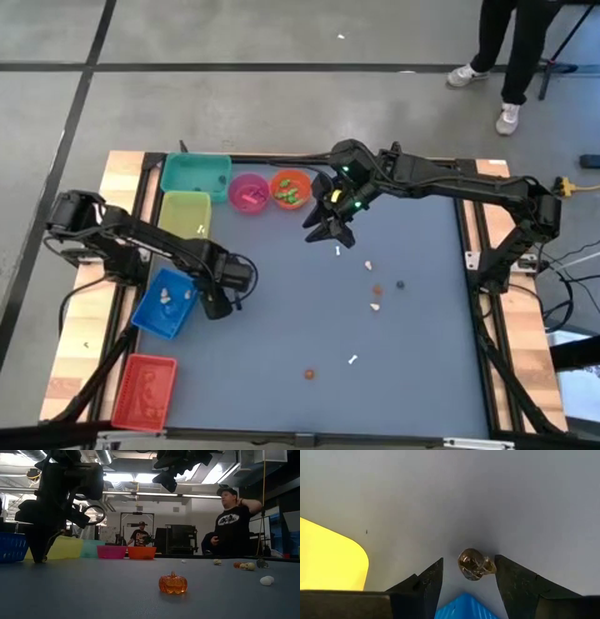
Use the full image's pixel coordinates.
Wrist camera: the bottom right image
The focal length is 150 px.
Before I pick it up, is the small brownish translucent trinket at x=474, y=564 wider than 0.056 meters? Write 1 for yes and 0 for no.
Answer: 0
